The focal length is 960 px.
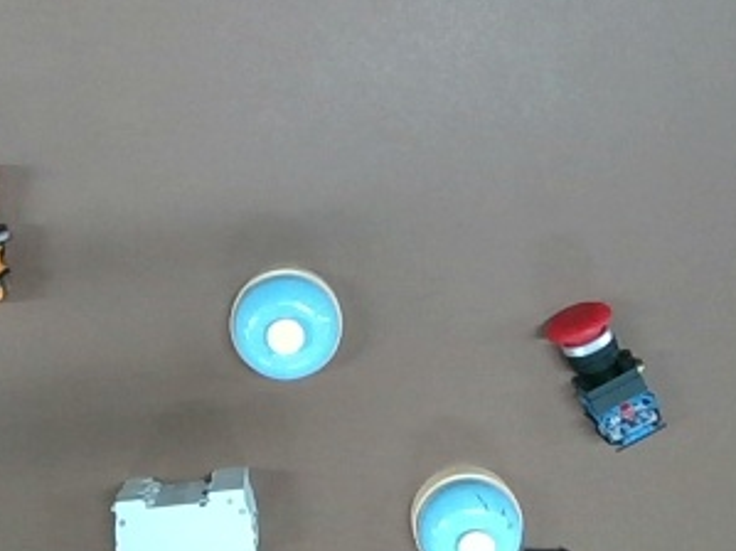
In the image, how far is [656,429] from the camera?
55.0 centimetres

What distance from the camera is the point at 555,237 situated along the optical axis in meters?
0.556

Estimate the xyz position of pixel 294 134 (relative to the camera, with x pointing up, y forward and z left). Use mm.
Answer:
(80, 536, 42)

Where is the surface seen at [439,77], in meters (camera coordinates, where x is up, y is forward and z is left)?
(0.112, 0.537, -0.040)

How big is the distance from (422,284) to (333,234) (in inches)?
2.31

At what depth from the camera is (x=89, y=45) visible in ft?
1.704

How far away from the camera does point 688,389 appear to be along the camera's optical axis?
0.577 metres

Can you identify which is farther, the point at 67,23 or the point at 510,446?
the point at 510,446

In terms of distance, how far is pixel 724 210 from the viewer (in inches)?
22.06

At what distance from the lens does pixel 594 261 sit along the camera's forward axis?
0.560 metres

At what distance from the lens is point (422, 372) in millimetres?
565

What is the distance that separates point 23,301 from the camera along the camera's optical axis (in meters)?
0.540

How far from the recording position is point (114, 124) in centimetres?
52.8

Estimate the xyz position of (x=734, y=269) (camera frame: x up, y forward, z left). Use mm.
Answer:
(4, 567, -212)

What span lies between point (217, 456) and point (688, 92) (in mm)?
343

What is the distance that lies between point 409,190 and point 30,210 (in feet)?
0.712

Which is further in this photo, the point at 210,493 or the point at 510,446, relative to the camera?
the point at 510,446

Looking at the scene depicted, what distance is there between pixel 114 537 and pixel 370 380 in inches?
7.06

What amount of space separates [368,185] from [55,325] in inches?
7.80

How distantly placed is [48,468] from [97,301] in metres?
0.105
